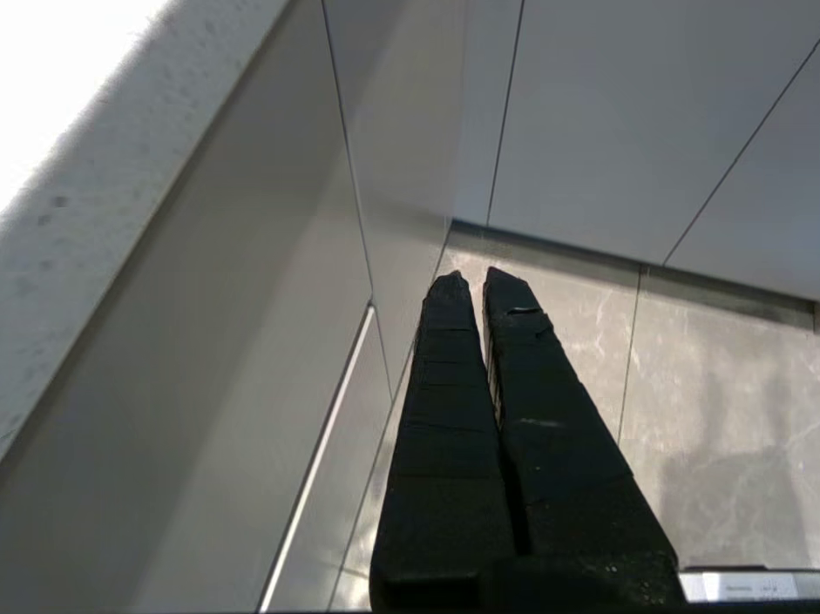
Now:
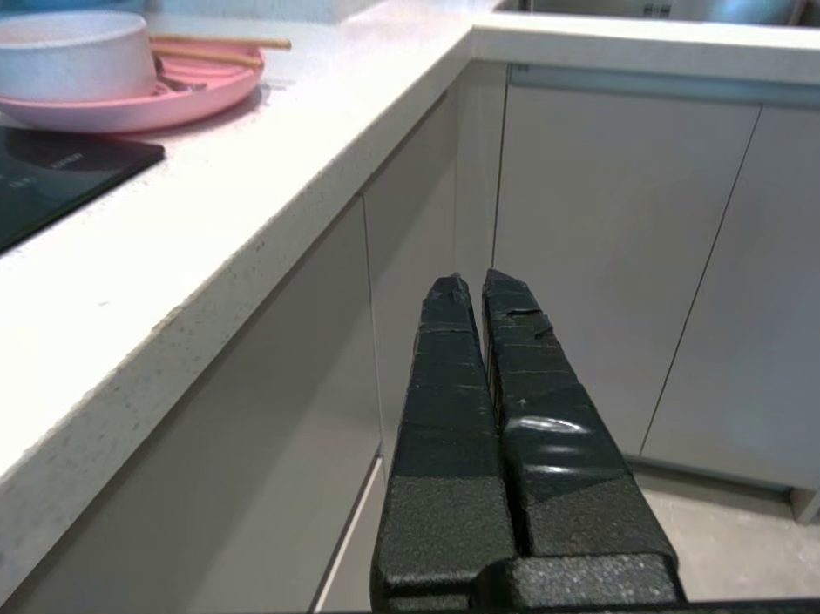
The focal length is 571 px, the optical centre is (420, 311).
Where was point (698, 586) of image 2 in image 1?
[701, 396]
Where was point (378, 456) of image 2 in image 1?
[366, 308]
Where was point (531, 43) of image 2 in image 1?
out of view
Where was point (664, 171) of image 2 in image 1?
out of view
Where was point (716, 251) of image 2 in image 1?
out of view
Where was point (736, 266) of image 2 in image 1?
out of view
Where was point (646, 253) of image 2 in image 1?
[730, 24]
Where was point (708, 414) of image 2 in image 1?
[752, 227]
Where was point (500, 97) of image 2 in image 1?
out of view
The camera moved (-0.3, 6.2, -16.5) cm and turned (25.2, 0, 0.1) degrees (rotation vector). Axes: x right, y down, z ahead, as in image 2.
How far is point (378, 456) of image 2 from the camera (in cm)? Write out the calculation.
In image 1: (366, 308)
Lens distortion: small
With the camera's turn undone = (366, 308) rotated by (-25.2, 0, -0.1) degrees = (361, 576)
Parallax in y = 576 - 456 = 120 px
Pixels from centre = 576 - 311 = 265 px
Depth = (focal length * move down - pixels from centre * move ahead) / parallax = (571 * 6.2 - 265 * (-16.5)) / 120 = (3540.2 - (-4372.5)) / 120 = 7912.7 / 120 = 65.9 cm
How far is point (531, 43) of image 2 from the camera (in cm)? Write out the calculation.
In image 1: out of view, so can't triangulate
Depth ~ 68.7 cm
